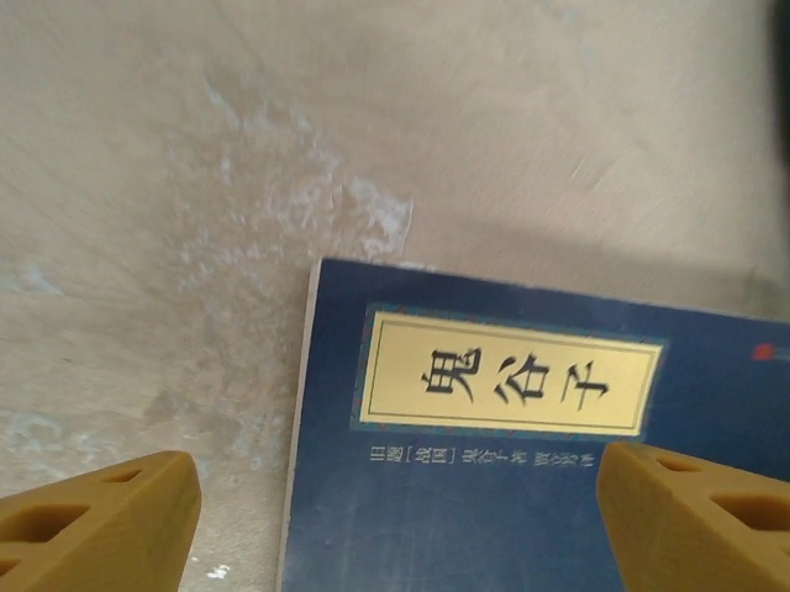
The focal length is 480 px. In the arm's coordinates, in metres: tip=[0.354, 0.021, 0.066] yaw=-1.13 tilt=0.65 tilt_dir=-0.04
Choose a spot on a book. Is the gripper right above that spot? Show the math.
Book: at (462, 406)
Going straight down, the gripper lands at: (348, 435)
Gap right in the image: about 0.032 m
Gap up in the image: about 0.007 m
Image right, in the arm's axes = (cos(yaw), sin(yaw)) = (cos(-1.13), sin(-1.13)) = (0.427, -0.904)
Image up, in the arm's axes = (-sin(yaw), cos(yaw)) = (0.904, 0.427)
Move = gap right * image right + gap up * image up = 0.032 * (0.427, -0.904) + 0.007 * (0.904, 0.427) = (0.020, -0.026) m
Target = tip + move = (0.354, 0.021) + (0.020, -0.026) = (0.374, -0.005) m
Distance to move = sqrt(0.020^2 + (-0.026)^2) = 0.033 m
Lined up (within 0.02 m)? 0.033 >= 0.02, so no
